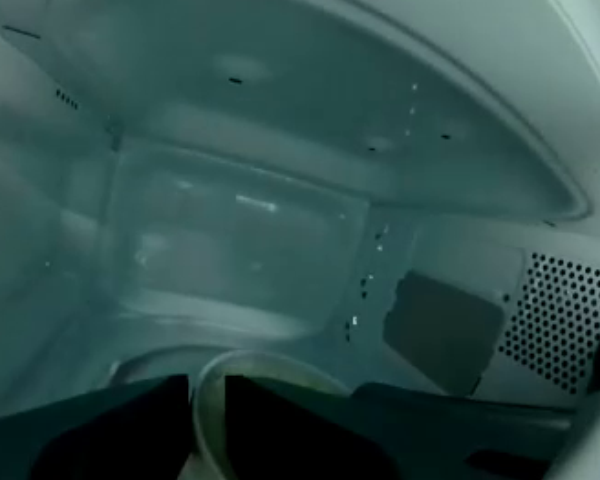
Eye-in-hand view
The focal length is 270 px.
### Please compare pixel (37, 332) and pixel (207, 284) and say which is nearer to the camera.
Pixel (37, 332) is closest.

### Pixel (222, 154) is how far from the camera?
Approximately 247 millimetres.

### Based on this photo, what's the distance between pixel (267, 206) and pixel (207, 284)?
106 millimetres or so.

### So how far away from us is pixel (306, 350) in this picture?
It's roughly 294 millimetres from the lens.

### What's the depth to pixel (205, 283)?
I'd estimate 279 millimetres.

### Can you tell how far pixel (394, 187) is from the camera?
Roughly 257 millimetres.

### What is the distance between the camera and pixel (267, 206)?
289 millimetres, roughly.

